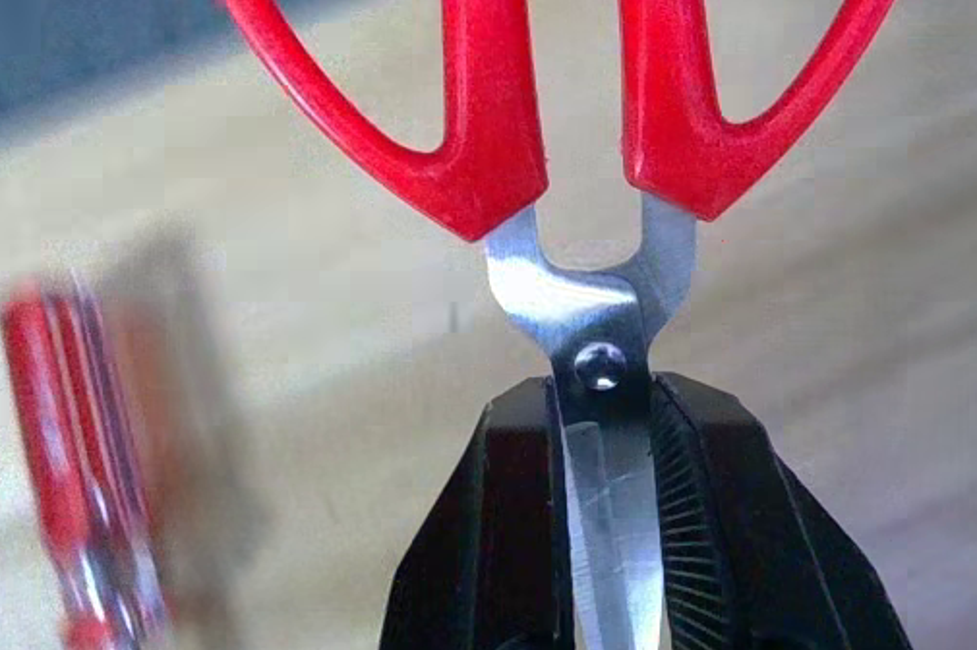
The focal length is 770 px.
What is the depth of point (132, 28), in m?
0.213
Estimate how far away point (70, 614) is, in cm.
17.2
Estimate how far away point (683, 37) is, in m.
0.084
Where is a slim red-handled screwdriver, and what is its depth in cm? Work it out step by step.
Pixel: (88, 449)
Endpoints: (46, 552), (150, 530)
Size in pixels = √((150 − 46)² + (552 − 530)²) = 106 px
Real size ≈ 2.4 cm
Distance = focal length × real size / size in pixels = 770 × 2.4 / 106 = 17.4 cm
